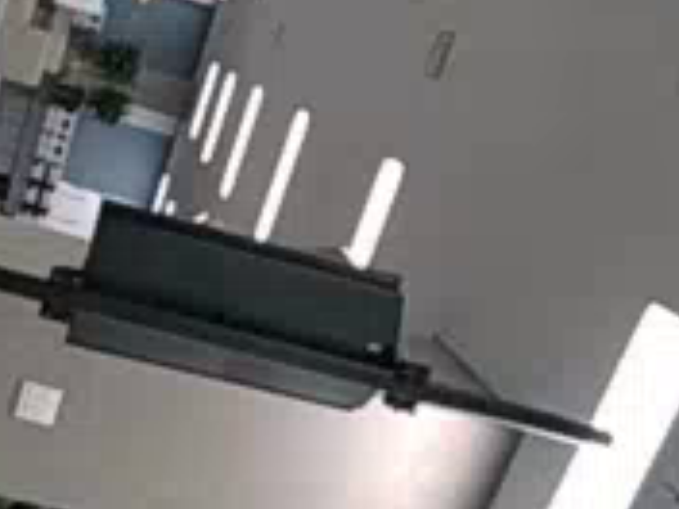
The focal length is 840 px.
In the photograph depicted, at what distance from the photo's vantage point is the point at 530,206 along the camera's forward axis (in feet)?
10.344

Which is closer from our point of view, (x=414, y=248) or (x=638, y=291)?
(x=638, y=291)

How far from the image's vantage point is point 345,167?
5.190m

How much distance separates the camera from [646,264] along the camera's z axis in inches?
99.23

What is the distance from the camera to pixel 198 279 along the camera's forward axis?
5.735 feet

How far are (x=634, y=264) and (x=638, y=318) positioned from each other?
16.8cm

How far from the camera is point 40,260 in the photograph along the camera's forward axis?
249.4cm

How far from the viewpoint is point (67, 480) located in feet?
8.063

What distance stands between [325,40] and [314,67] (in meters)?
0.232

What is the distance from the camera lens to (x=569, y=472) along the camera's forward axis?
2.538m

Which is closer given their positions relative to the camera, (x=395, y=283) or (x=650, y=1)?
(x=395, y=283)

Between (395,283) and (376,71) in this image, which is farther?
(376,71)

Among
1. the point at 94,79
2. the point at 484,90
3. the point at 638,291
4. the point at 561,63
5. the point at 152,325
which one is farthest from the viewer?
the point at 94,79

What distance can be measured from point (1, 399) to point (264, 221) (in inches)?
173.76

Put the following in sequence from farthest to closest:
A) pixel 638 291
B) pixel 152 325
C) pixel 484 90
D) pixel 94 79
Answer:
pixel 94 79
pixel 484 90
pixel 638 291
pixel 152 325

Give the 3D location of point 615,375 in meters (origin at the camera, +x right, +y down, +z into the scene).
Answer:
(0.745, 0.340, 2.499)

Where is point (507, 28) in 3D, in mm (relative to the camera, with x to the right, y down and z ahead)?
(680, -953, 3719)

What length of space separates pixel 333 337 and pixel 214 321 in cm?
26.6

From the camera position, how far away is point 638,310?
8.192 ft

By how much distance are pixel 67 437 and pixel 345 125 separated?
341.2 cm

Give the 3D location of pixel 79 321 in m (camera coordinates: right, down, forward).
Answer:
(-0.536, 0.140, 1.657)

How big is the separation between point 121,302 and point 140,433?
97.1cm

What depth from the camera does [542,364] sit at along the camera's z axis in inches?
111.12
